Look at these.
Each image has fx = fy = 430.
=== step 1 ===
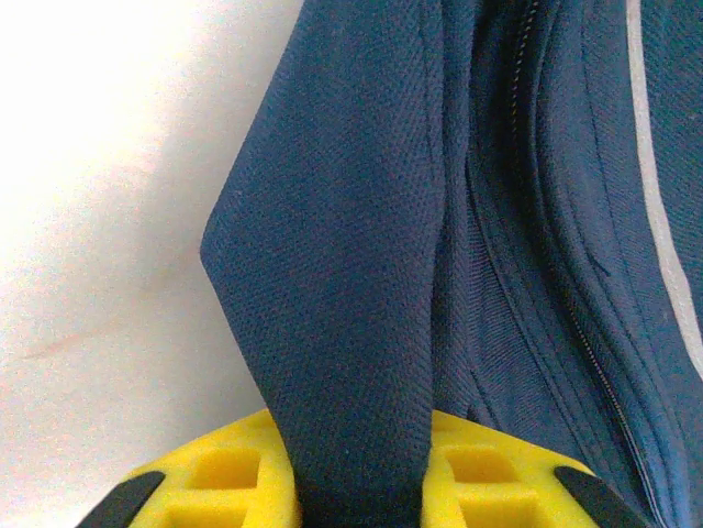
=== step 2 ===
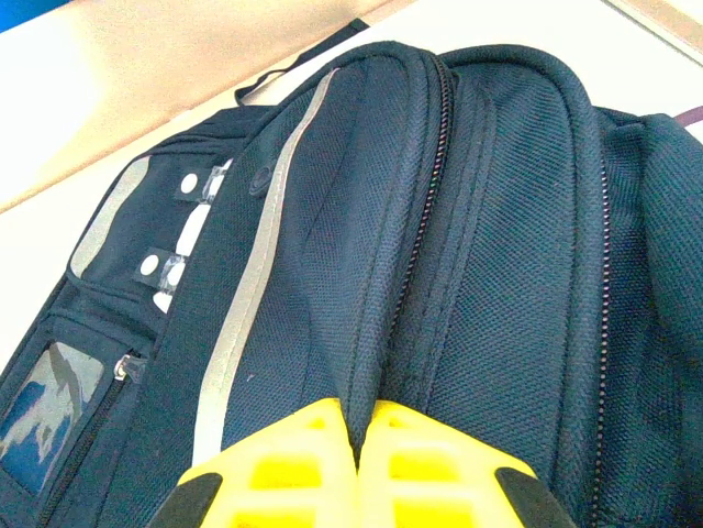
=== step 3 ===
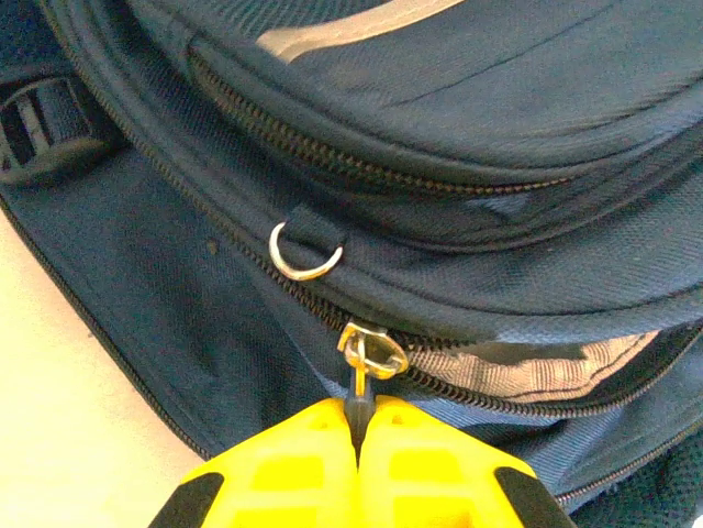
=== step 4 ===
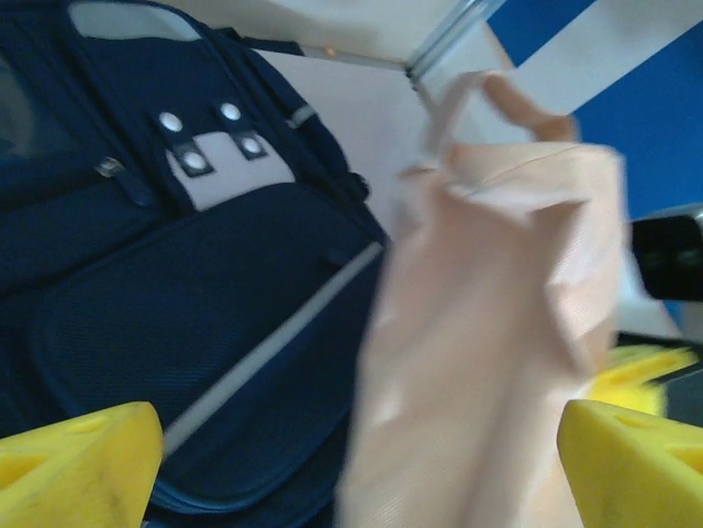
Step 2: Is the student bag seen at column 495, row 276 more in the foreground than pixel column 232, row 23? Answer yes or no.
yes
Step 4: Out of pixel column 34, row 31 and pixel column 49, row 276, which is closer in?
pixel column 49, row 276
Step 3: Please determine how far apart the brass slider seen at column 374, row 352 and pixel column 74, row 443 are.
14.1 cm
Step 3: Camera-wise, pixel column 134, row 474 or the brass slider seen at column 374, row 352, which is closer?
the brass slider seen at column 374, row 352
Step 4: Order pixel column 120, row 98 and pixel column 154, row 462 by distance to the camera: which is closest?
pixel column 154, row 462
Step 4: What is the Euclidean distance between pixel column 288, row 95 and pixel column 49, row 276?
26.5 cm
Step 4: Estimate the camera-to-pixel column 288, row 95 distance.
40.1 cm
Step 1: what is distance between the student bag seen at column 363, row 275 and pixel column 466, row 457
3.5 cm
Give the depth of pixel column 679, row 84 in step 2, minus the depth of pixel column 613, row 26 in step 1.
27.5 cm
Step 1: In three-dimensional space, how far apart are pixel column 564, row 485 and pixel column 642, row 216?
17.0 cm
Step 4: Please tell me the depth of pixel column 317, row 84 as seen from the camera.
57.4 cm
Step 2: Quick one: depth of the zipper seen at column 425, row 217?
9.9 cm
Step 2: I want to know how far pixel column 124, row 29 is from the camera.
38.3 cm
